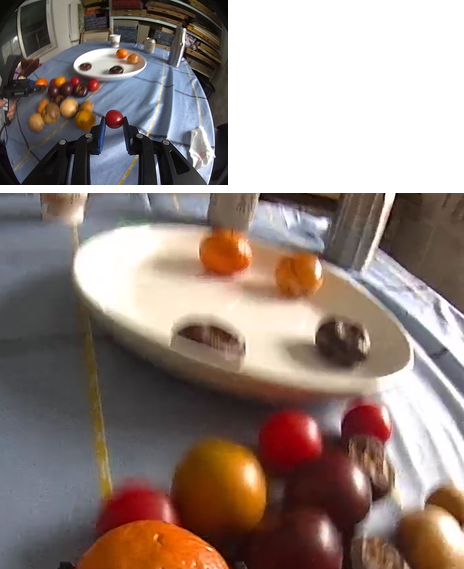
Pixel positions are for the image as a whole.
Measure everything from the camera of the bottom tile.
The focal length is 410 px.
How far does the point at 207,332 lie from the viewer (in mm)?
232

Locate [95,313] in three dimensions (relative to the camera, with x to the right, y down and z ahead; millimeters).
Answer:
(-75, -41, 224)

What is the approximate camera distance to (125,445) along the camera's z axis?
0.625ft

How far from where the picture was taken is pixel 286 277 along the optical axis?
1.187ft

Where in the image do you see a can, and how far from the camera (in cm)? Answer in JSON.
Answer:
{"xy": [236, 196], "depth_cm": 52.5}

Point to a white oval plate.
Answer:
(372, 377)

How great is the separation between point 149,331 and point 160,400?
4.1 centimetres

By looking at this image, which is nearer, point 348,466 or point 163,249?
point 348,466

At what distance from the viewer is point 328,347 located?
286 mm

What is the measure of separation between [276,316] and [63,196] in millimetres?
308

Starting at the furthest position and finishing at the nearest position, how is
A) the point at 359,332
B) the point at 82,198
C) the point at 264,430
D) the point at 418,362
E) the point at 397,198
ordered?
the point at 397,198 → the point at 82,198 → the point at 418,362 → the point at 359,332 → the point at 264,430

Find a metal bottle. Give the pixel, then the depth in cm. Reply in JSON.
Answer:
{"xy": [368, 209], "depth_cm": 51.0}

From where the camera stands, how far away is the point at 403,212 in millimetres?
1597

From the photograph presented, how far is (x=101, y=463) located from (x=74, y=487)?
0.062 feet

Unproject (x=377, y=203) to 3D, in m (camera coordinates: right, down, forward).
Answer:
(0.204, -0.247, 0.503)

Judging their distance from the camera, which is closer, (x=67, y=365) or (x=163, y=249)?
(x=67, y=365)

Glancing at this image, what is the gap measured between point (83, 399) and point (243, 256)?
215 millimetres

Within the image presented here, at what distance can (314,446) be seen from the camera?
19.4 centimetres

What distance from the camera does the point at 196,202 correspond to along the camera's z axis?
0.617 metres

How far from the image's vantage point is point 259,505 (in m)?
0.155
